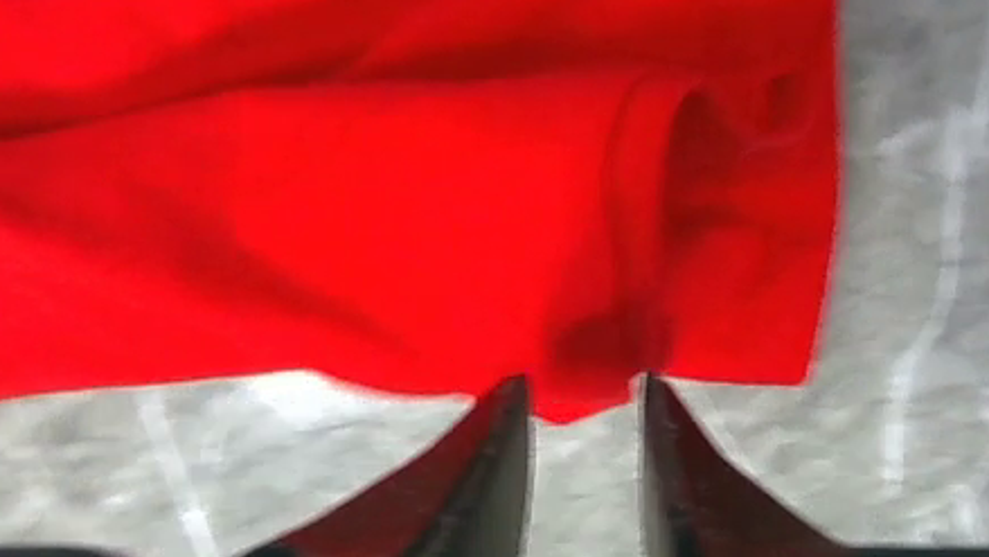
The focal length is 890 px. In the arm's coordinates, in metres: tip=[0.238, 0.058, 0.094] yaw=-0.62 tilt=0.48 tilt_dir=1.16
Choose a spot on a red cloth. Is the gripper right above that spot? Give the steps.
Red cloth: at (194, 138)
Spot straight below the gripper: (623, 267)
Offset right in the image ~ -0.103 m
Offset up in the image ~ 0.026 m
Image right, in the arm's axes = (cos(yaw), sin(yaw)) = (cos(-0.62), sin(-0.62)) = (0.814, -0.581)
Image up, in the arm's axes = (-sin(yaw), cos(yaw)) = (0.581, 0.814)
Move = offset right * image right + offset up * image up = -0.103 * (0.814, -0.581) + 0.026 * (0.581, 0.814) = (-0.069, 0.081) m
Goal = tip + move = (0.238, 0.058) + (-0.069, 0.081) = (0.169, 0.139) m
Length of the move = sqrt((-0.069)**2 + 0.081**2) = 0.106 m
Lined up (within 0.02 m)? 0.106 >= 0.02, so no
